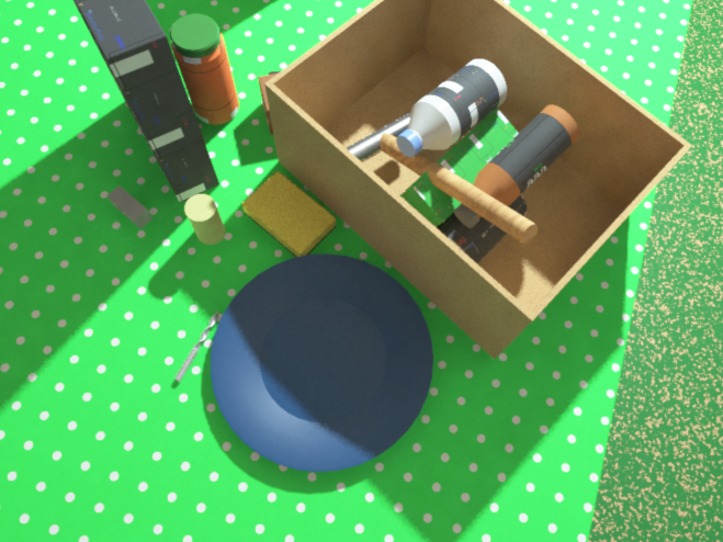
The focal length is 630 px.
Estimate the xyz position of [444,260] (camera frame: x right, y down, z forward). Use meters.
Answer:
(0.092, -0.012, 0.697)

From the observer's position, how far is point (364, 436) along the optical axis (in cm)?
74.6

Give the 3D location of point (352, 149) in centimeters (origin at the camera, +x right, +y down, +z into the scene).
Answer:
(-1.1, -15.5, 81.3)

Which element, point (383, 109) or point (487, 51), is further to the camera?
point (383, 109)

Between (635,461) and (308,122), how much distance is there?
1103mm

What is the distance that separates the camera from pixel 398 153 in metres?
0.801

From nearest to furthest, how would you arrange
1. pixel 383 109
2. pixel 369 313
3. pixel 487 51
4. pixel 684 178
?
pixel 369 313
pixel 487 51
pixel 383 109
pixel 684 178

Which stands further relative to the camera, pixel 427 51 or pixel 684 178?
pixel 684 178

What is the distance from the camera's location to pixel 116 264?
827 mm

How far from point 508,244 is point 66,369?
0.579 meters

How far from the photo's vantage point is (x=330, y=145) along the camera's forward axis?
712 mm

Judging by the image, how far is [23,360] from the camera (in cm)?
77.9

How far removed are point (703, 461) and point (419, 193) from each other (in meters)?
1.060

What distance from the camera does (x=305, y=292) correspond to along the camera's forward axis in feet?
2.668

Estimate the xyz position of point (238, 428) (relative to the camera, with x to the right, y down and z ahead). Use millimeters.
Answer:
(-142, 182, 740)

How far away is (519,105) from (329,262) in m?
0.355

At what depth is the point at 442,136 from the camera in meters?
0.738

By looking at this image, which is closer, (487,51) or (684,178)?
(487,51)

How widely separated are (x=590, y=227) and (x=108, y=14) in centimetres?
63.9

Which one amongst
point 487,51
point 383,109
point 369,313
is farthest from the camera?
point 383,109

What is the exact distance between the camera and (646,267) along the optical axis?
60.68 inches

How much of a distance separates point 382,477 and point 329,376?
13.4 cm

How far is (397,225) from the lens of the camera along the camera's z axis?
0.728 metres
